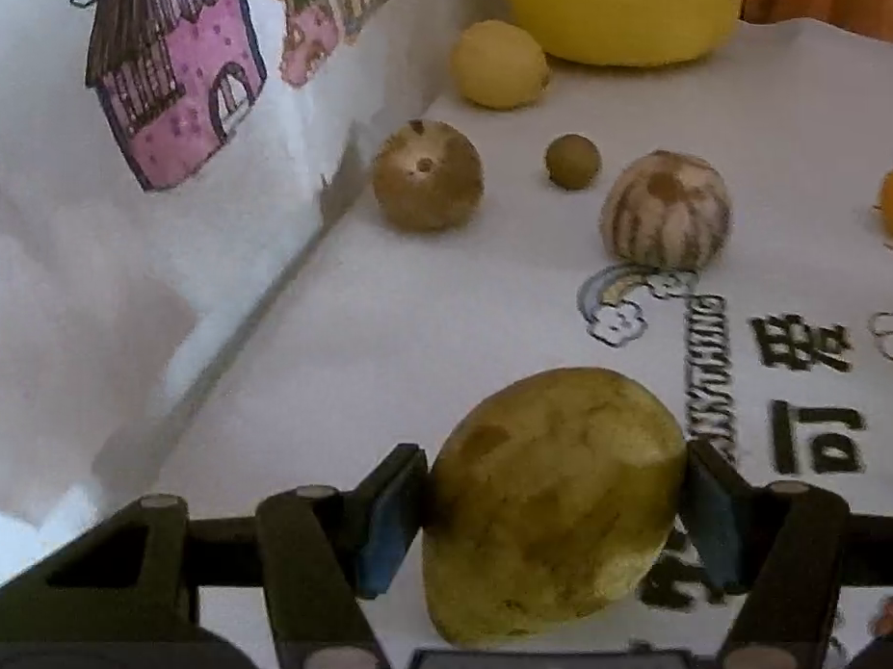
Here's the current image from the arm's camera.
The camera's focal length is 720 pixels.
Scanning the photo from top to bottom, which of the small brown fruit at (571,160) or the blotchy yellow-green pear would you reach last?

the blotchy yellow-green pear

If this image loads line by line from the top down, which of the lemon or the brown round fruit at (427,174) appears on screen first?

the lemon

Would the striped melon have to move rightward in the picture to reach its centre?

no

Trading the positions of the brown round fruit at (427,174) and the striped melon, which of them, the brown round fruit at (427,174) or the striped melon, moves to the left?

the striped melon

